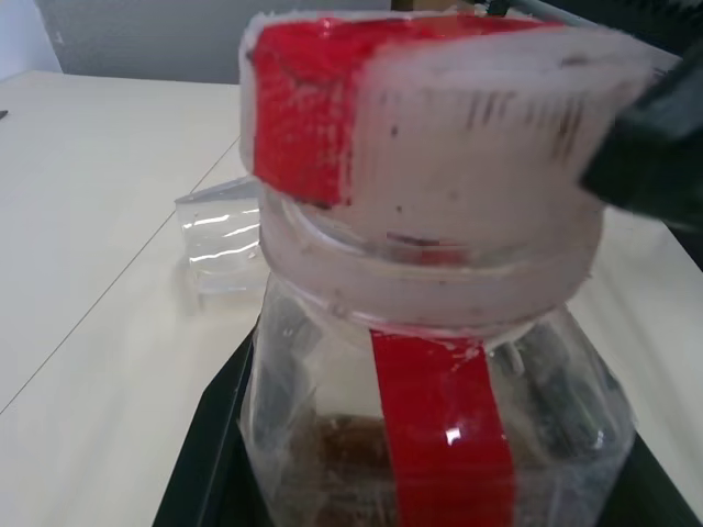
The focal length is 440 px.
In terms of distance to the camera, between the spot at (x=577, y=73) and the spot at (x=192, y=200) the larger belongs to the spot at (x=192, y=200).
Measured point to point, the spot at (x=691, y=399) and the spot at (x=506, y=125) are 9.0 inches apart.
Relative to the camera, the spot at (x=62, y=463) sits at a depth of 7.4 inches.
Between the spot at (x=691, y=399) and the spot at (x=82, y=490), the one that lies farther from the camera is the spot at (x=691, y=399).
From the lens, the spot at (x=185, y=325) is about 9.9 inches away.
